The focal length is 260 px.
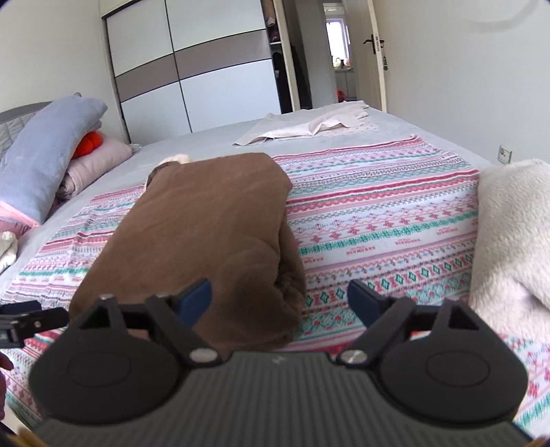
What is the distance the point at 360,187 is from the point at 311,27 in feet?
12.17

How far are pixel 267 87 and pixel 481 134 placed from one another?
1707 millimetres

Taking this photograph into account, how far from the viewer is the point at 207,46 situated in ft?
5.84

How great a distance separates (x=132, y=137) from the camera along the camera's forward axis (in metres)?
2.25

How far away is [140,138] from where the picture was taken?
2256 mm

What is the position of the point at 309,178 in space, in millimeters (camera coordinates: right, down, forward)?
(68, -101, 553)

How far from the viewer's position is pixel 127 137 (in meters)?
2.23

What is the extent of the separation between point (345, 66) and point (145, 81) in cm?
382.1

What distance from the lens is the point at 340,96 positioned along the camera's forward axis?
3798 millimetres

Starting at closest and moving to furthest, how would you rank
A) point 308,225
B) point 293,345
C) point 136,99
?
point 293,345
point 308,225
point 136,99

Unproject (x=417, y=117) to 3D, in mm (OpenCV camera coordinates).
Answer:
(1001, -774, 1522)

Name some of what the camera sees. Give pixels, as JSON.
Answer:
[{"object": "bed", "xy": [213, 137]}]

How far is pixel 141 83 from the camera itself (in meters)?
1.96

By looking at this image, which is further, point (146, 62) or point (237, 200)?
point (146, 62)

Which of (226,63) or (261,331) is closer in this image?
(261,331)

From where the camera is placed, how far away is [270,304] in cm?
17.6

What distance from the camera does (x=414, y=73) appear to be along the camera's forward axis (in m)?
1.36

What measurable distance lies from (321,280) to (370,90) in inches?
90.65
